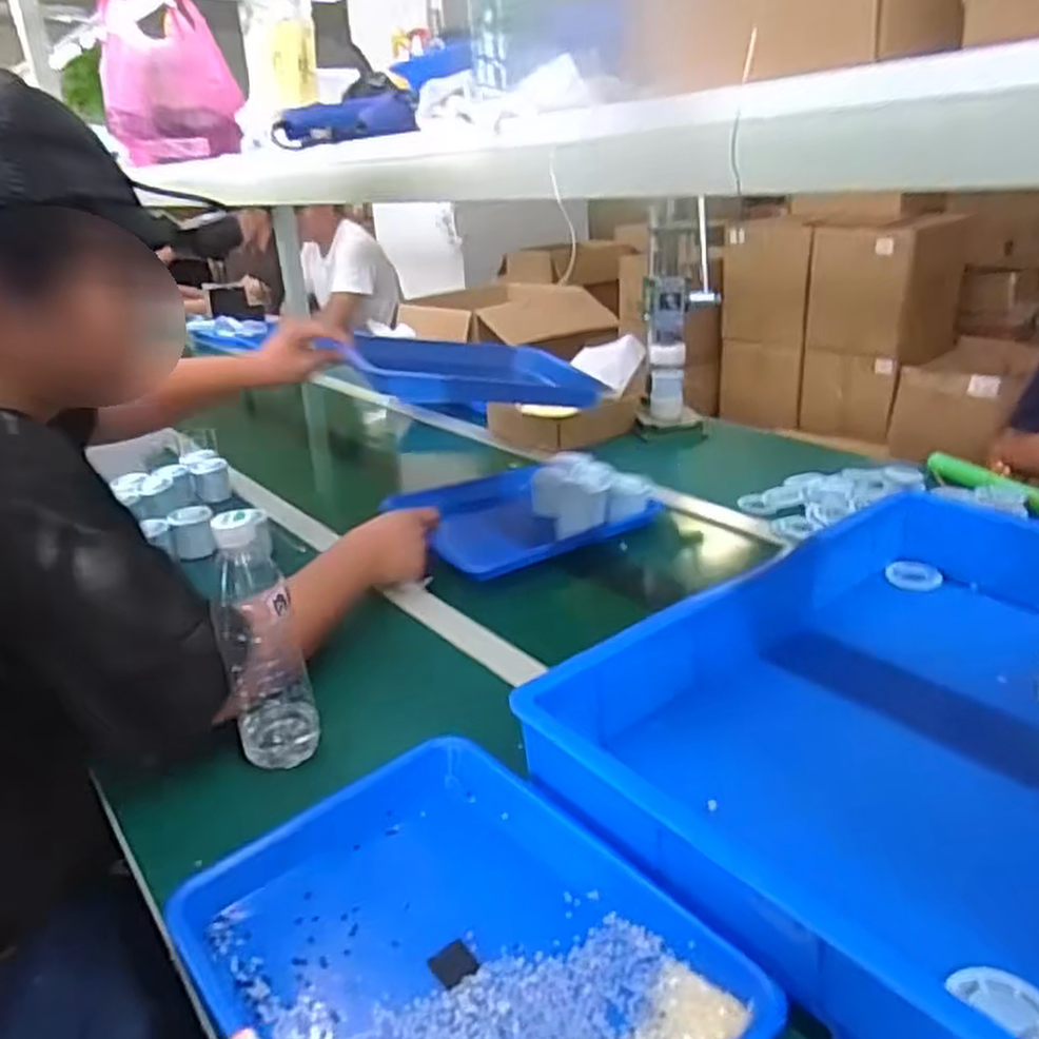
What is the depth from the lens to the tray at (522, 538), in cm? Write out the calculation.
Edges: (383, 506), (662, 509)
True size across the view ≈ 39.6 cm
Size in pixels = √((662 - 383)² + (509 - 506)²) = 279 px
Focal length ≈ 800 px
Distance from the camera = focal length × true size / size in pixels = 800 × 39.6 / 279 = 113.5 cm
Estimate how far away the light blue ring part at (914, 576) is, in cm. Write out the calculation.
Edges: (883, 573), (944, 579)
True size across the view ≈ 6.9 cm
Size in pixels = √((944 - 883)² + (579 - 573)²) = 61 px
Distance from the camera = focal length × true size / size in pixels = 800 × 6.9 / 61 = 90.5 cm
